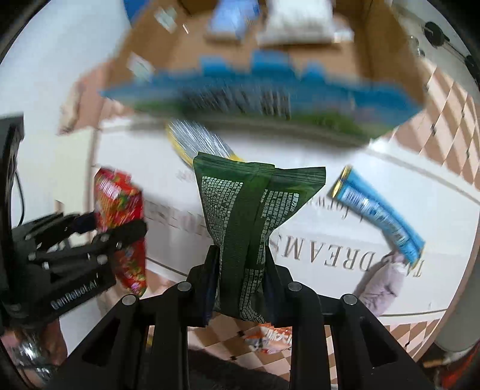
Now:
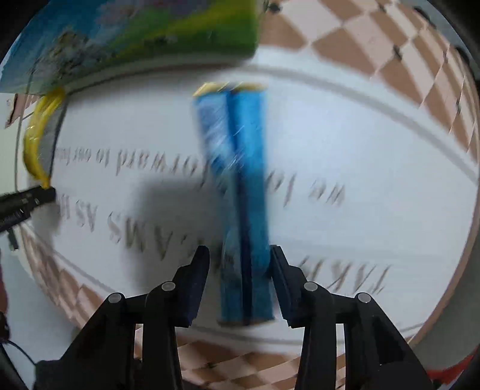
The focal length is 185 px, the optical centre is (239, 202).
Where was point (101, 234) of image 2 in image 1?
hidden
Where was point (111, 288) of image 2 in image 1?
hidden
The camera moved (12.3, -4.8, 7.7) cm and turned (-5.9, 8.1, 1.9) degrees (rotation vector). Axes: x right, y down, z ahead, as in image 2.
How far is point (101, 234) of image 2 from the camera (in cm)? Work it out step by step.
Match in image 1: hidden, so can't triangulate
Estimated depth ≈ 13.4 cm
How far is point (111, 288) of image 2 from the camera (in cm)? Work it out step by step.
Match in image 1: hidden, so can't triangulate
Estimated depth ≈ 14.8 cm
